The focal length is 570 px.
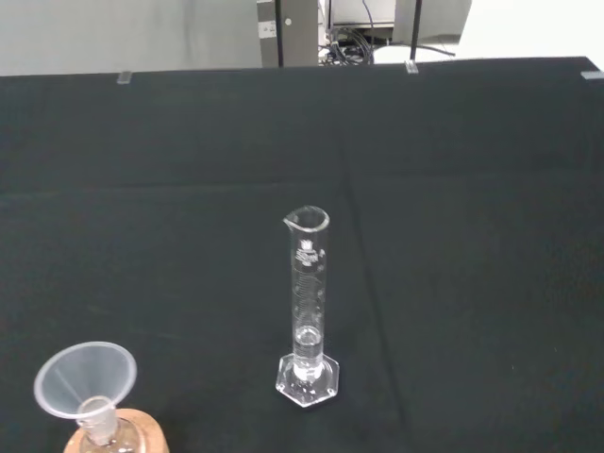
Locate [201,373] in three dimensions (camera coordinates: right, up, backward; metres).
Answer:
(-0.097, -0.137, -0.544)

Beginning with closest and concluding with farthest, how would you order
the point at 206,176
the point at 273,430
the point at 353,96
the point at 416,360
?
the point at 273,430 → the point at 416,360 → the point at 206,176 → the point at 353,96

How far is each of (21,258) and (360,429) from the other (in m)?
0.427

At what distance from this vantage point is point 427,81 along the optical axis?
979 mm

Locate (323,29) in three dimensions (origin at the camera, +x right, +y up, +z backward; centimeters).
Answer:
(8.3, 88.1, -257.4)

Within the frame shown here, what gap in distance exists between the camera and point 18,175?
2.564ft

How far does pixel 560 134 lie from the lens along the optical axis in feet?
2.794

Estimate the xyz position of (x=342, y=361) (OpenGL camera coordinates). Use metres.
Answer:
(0.036, -0.129, -0.552)

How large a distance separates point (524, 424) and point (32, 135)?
2.468 ft

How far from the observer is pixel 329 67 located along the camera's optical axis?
1020 millimetres

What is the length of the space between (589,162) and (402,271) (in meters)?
0.349

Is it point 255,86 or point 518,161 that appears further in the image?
point 255,86

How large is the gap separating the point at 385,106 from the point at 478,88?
17.0 cm

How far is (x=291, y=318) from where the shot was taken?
0.593 m

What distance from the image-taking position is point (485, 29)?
113.5cm

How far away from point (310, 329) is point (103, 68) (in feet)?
4.605

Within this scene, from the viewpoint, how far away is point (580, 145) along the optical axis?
83.0cm

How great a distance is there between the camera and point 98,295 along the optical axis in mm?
618

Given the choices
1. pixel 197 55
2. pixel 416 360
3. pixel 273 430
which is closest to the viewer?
pixel 273 430

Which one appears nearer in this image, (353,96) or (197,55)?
(353,96)

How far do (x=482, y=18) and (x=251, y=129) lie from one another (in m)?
0.560

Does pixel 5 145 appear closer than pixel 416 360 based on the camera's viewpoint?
No

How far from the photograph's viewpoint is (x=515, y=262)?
0.653m
